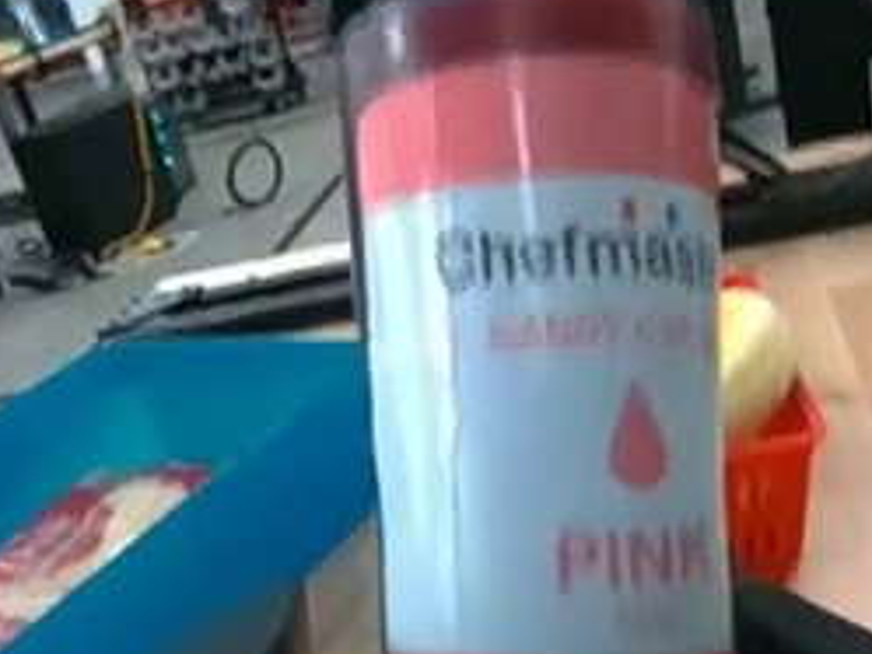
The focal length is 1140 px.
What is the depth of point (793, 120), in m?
1.01
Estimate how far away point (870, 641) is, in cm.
9.1
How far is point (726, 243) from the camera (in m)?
0.66
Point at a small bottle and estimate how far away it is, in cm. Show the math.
Pixel: (527, 47)
Endpoints: (371, 367), (714, 352)
Apparent span = √((714 − 371)² + (367 − 352)²) = 343 px
Physical span ≈ 2.8 cm
Distance from the camera = focal length × physical span / apparent span = 1140 × 2.8 / 343 = 9.3 cm
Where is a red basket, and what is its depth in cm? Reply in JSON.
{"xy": [768, 459], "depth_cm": 36.0}
